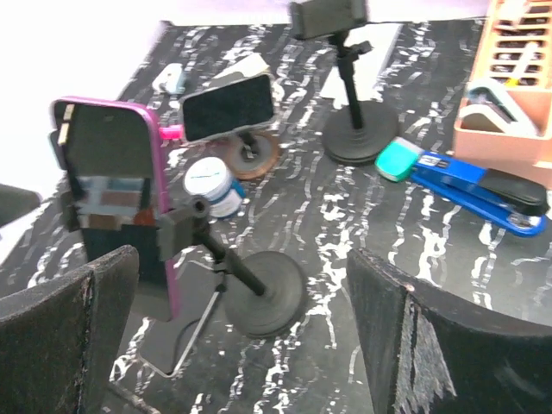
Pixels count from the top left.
Which lies at a shorter distance from the camera: the point at (332, 312) or the point at (38, 142)? Answer: point at (332, 312)
Camera-to-point at (258, 78) range? (in cm) Digits only. Answer: 52.3
What is the Euclidean distance between the point at (310, 97) and the point at (27, 249)? (in cm) Digits only. Answer: 58.9
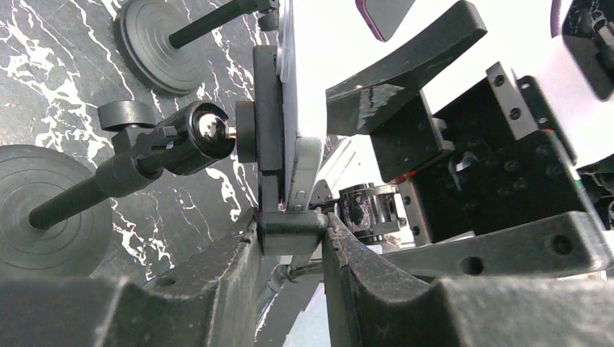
Which lies at a shorter distance from the camera: the point at (171, 256) or the point at (221, 217)? Answer: point at (171, 256)
Camera-to-point at (207, 157) range? (in cm) Digits only. Answer: 14.2
What is the Euclidean distance between the point at (583, 226) and the point at (207, 157)? (in cm) Digits only. Answer: 14.7
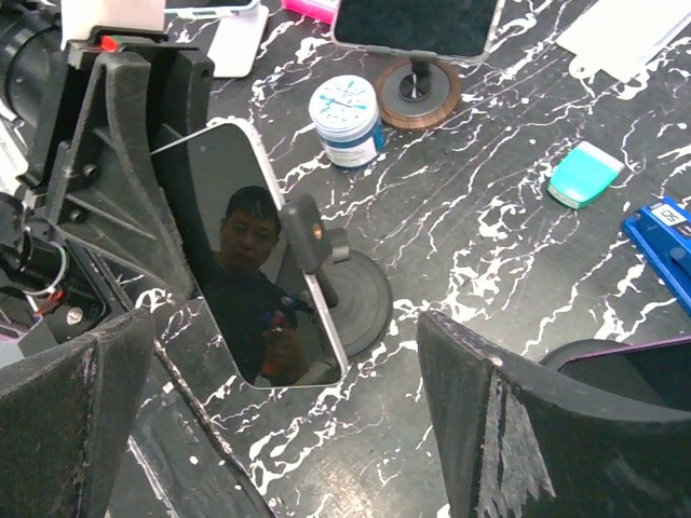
Which lies at a shorter distance from the camera: the point at (624, 368) or the point at (615, 30)? Answer: point at (624, 368)
Camera-to-point at (661, 190) range? (in cm) Digits only. Answer: 43.3
What is the Euclidean distance between the point at (615, 30) and the point at (52, 489)? (in cm) Digits only. Answer: 59.3
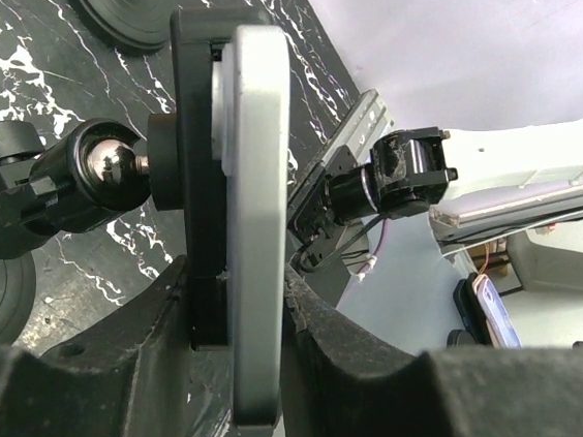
Which lies at a shorter distance from the camera: the point at (573, 274) or the point at (169, 219)? Answer: point at (169, 219)
Camera-to-point at (493, 366) range? (in cm) Digits only. Answer: 3.5
What is the Euclidean distance between the point at (196, 183) and the point at (213, 285)? (in cm) Digits only. Answer: 2.8
